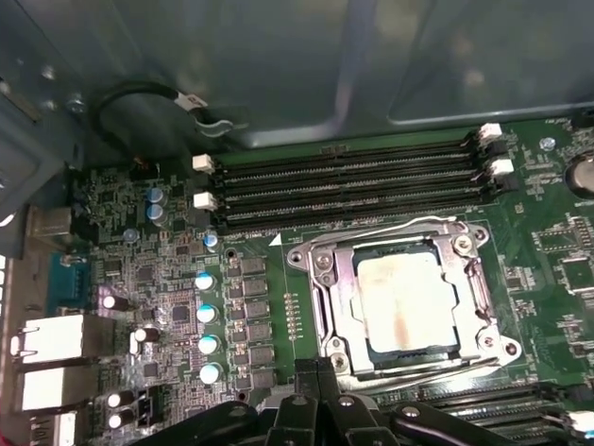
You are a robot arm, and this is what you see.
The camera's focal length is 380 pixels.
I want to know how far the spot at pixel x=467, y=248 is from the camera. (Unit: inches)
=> 7.2in
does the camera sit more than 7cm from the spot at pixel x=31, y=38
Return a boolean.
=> true
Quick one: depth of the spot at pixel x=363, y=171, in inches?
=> 7.8in
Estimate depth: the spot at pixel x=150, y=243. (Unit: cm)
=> 18.8cm
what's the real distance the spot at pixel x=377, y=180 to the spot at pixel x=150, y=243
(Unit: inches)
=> 4.8in
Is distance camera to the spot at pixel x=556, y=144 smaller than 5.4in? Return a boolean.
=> false
